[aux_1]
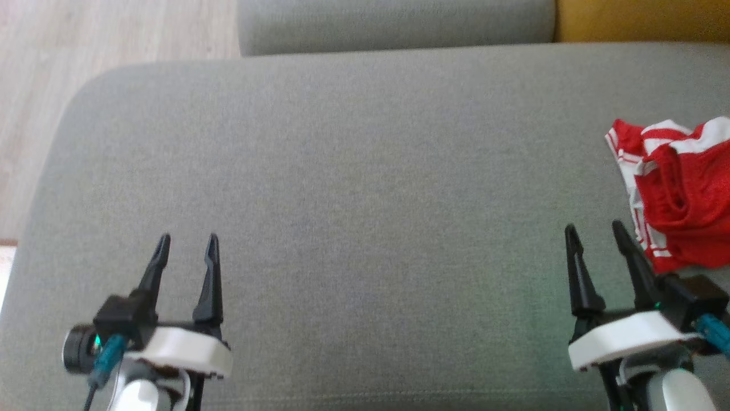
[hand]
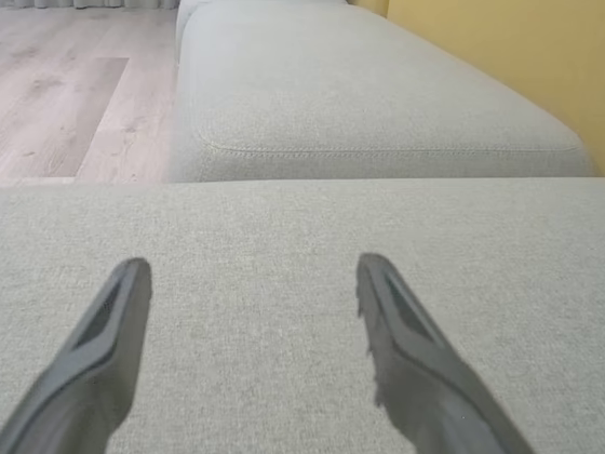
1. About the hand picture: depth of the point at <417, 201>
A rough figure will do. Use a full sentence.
The distance from the camera to the point at <417, 201> is 453 millimetres.
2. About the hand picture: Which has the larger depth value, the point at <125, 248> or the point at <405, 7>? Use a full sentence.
As for the point at <125, 248> and the point at <405, 7>, the farther away is the point at <405, 7>.
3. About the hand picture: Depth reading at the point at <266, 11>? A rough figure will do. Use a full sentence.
Along the camera's viewing axis, the point at <266, 11> is 1312 millimetres out.
